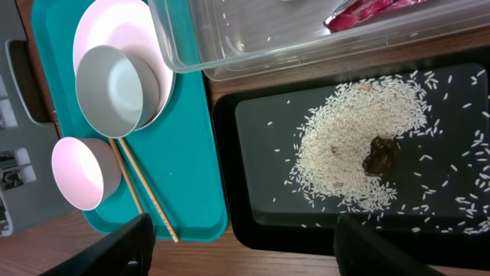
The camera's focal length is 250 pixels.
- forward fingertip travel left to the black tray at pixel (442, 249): 10.8 centimeters
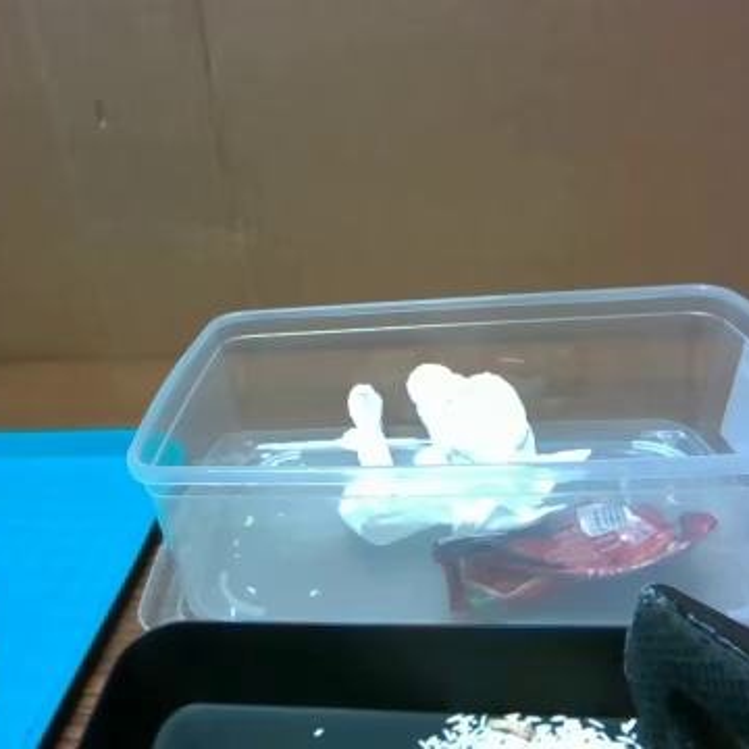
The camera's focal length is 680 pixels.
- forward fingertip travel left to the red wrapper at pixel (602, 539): 15.2 centimeters
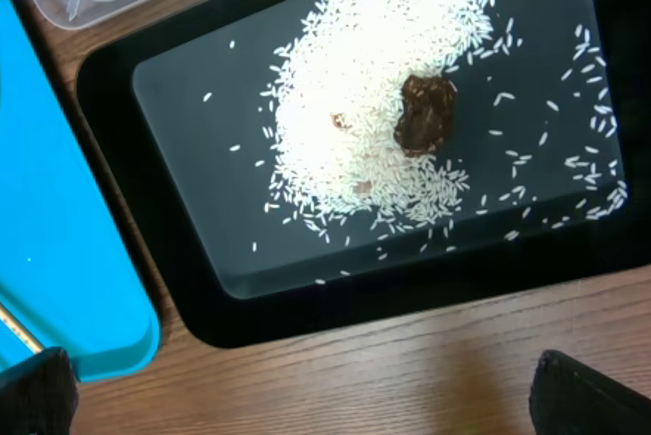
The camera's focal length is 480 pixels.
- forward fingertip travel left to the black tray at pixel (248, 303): 19.2 centimeters
